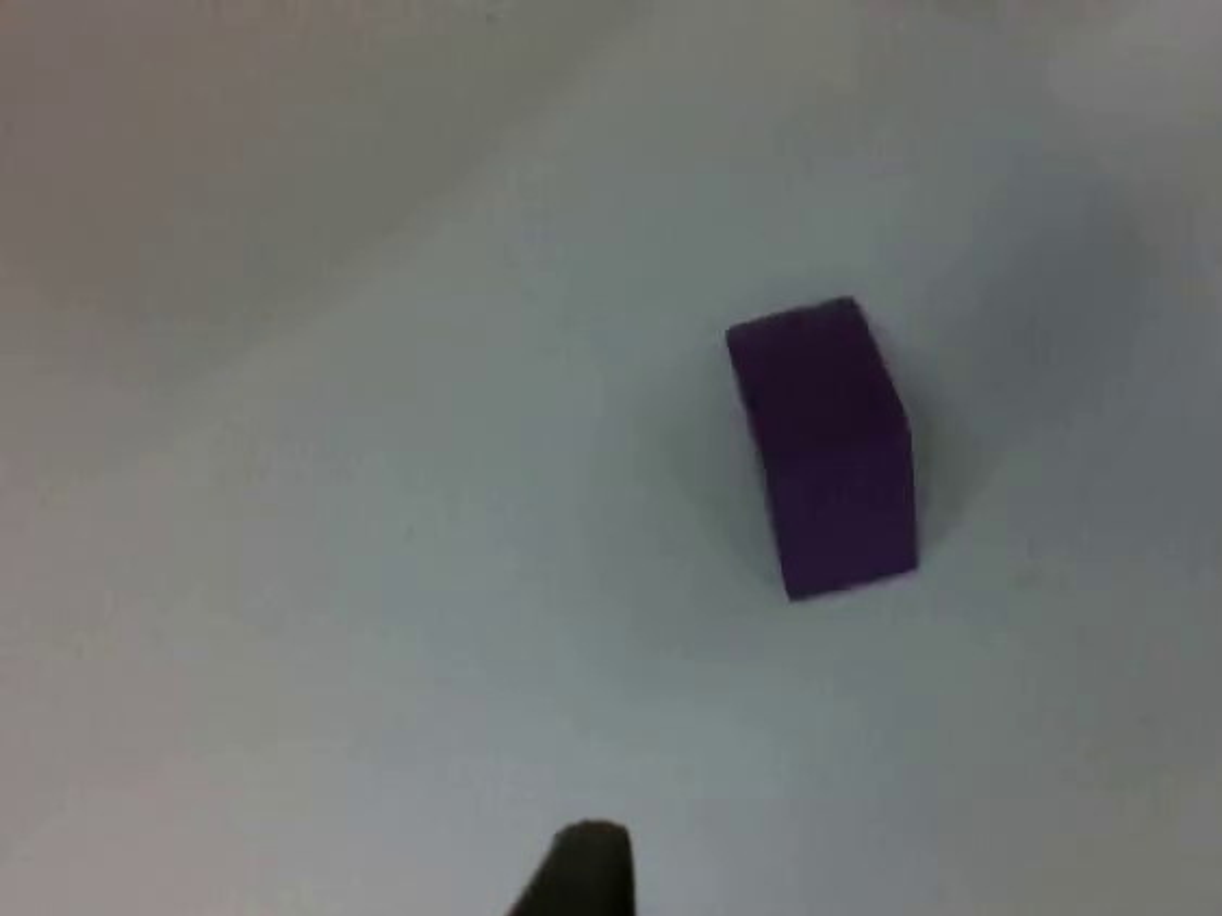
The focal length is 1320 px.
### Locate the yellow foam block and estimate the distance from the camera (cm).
Not in this picture

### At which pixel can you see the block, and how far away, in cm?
(823, 443), 25 cm

